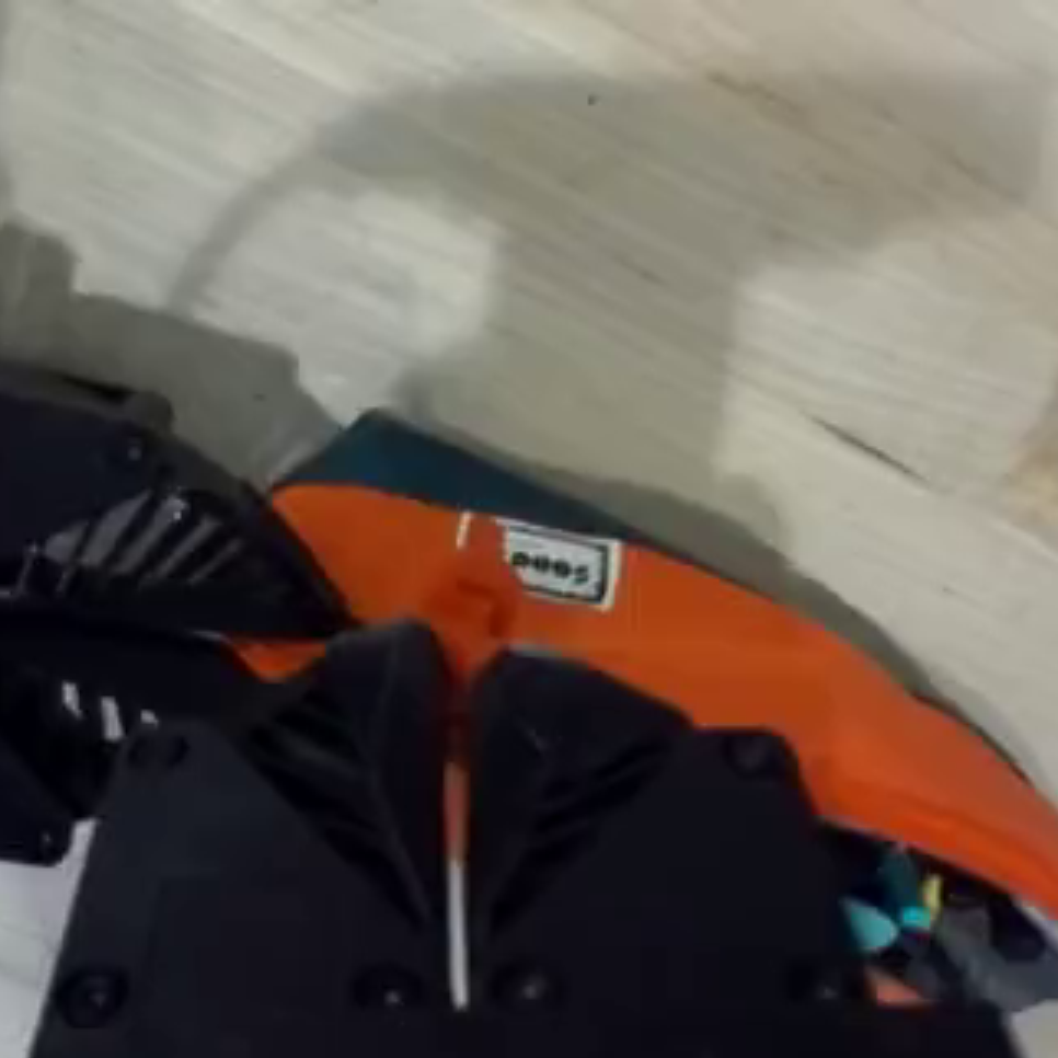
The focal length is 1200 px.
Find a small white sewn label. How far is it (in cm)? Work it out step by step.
Pixel: (566, 563)
Endpoints: (504, 554), (620, 577)
Size in pixels = sqrt((620 - 504)^2 + (577 - 554)^2) = 118 px
Actual size: about 2.6 cm
Depth = focal length * actual size / size in pixels = 1200 * 2.6 / 118 = 26.4 cm
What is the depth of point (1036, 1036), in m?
0.346
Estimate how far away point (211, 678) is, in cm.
23.3
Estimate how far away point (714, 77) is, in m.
0.281
